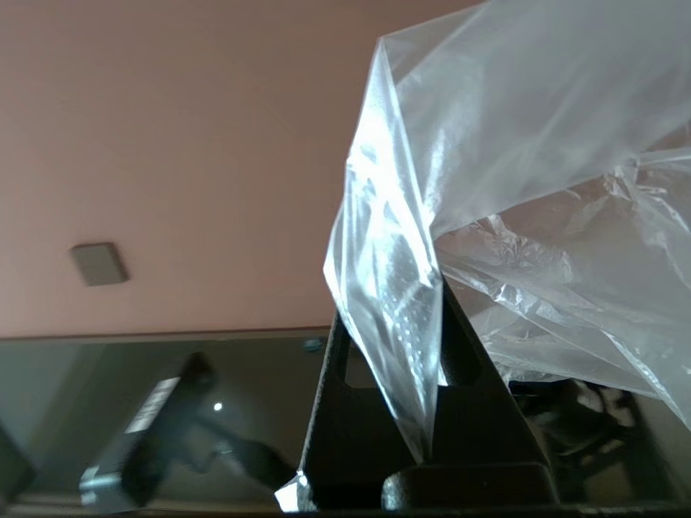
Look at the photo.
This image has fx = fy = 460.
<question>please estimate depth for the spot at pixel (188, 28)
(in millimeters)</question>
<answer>687 mm</answer>
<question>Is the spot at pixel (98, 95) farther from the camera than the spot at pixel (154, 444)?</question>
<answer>Yes</answer>
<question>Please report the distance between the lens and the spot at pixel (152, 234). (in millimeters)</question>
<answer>861 mm</answer>
